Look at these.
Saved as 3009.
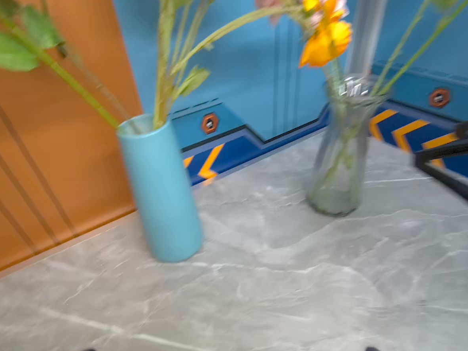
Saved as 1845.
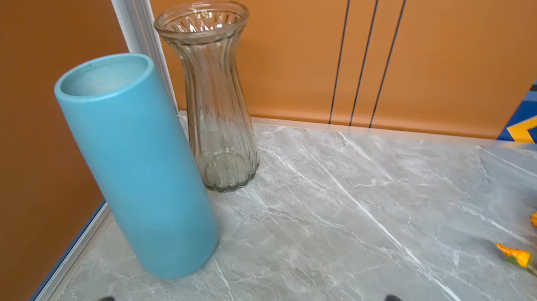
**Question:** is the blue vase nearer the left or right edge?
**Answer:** left

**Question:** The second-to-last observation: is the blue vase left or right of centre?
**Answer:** left

